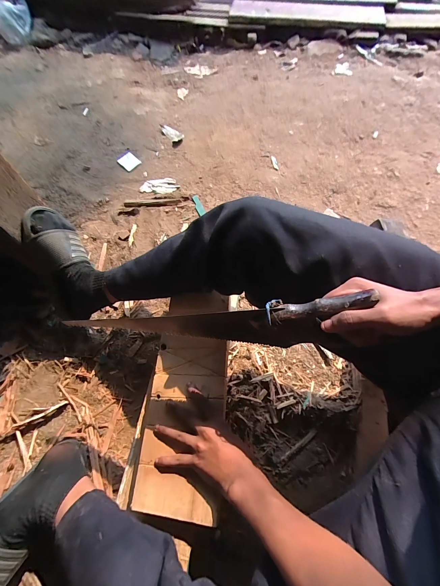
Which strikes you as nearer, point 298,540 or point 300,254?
point 298,540

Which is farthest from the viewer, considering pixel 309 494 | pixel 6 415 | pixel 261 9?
pixel 261 9

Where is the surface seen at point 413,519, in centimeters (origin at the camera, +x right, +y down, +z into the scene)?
(18.3, 21.4, 24.4)

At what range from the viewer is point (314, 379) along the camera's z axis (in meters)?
0.55

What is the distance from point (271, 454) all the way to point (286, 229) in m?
0.44

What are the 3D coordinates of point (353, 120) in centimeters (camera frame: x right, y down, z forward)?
(48.3, -62.6, 93.3)

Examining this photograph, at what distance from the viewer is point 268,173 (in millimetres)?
851

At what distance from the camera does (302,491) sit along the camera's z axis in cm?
47.6

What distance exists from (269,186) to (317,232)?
58.2 centimetres

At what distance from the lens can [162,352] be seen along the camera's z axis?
18.76 inches

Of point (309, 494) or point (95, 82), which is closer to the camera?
point (309, 494)

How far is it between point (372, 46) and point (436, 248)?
1.04 m

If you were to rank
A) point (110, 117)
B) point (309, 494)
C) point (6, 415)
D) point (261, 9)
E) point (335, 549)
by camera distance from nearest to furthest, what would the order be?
point (335, 549) → point (309, 494) → point (6, 415) → point (110, 117) → point (261, 9)

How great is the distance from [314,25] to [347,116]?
628 mm

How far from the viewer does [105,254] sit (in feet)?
2.45

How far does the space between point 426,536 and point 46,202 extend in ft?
3.65

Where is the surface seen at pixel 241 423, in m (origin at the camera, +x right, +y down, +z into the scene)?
(0.043, 0.261, 0.515)

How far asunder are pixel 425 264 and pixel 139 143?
988 mm

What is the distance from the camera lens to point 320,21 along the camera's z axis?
117.1 cm

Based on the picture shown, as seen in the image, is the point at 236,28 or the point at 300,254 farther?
the point at 236,28

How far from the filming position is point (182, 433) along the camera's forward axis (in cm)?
39.4

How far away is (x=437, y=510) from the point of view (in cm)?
24.1

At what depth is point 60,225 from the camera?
0.54 metres
